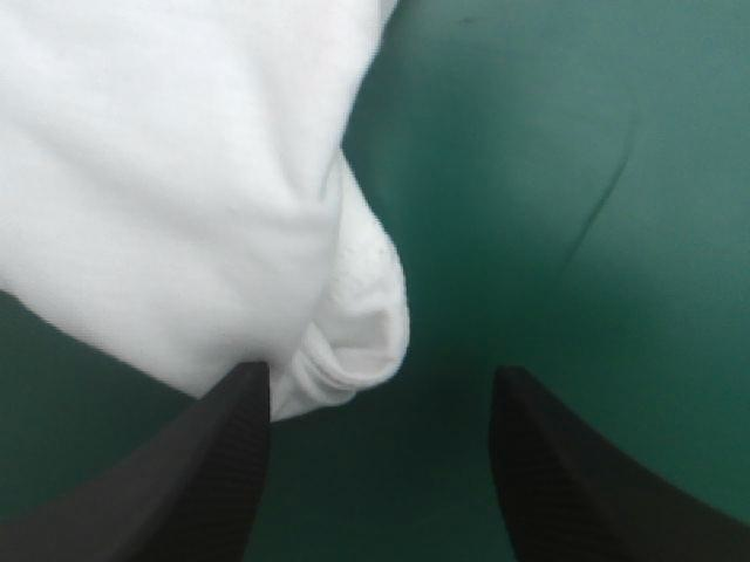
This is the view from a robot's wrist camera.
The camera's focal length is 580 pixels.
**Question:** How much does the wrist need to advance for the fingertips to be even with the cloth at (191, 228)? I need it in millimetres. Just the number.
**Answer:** 6

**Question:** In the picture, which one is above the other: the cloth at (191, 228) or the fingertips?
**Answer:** The cloth at (191, 228)

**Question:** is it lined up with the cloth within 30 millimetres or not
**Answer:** Nope

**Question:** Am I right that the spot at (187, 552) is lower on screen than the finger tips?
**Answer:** Yep

